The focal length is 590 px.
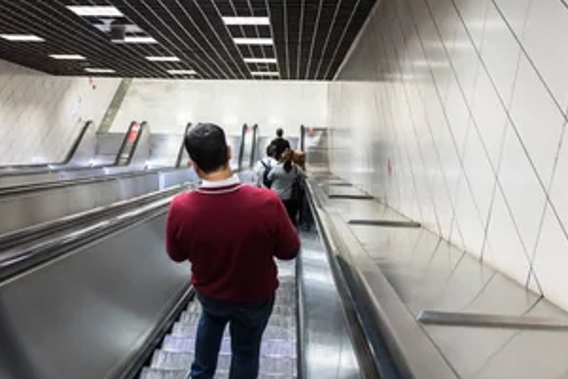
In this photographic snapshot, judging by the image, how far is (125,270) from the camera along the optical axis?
3.83 metres

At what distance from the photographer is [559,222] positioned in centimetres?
230

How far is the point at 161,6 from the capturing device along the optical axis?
8095 mm

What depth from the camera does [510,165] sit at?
2835 millimetres

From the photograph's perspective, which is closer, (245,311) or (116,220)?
(245,311)

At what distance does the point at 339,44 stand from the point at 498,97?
333 inches

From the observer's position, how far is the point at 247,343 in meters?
2.95

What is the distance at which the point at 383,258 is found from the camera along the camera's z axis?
129 inches

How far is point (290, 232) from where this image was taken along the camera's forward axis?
279 cm

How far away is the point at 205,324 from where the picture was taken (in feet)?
9.89

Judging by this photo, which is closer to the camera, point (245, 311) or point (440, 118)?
point (245, 311)

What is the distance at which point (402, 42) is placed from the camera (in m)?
5.94

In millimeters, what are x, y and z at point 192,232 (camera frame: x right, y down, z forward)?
(-426, 192, 2698)

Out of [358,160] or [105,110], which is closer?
[358,160]

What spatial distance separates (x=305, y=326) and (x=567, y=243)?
1.79 m

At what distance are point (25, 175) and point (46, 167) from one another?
2718mm

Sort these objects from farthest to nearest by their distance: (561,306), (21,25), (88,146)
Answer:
(88,146) > (21,25) > (561,306)

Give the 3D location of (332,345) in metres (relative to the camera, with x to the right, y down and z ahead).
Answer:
(0.17, 0.57, 2.25)

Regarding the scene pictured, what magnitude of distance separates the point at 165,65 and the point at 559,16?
12982mm

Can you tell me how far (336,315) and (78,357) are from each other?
1376 millimetres

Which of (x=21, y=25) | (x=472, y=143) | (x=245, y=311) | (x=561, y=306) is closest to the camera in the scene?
(x=561, y=306)

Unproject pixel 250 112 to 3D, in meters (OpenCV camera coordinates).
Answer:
(-1.21, -2.71, 20.63)

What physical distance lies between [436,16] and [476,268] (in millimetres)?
2152
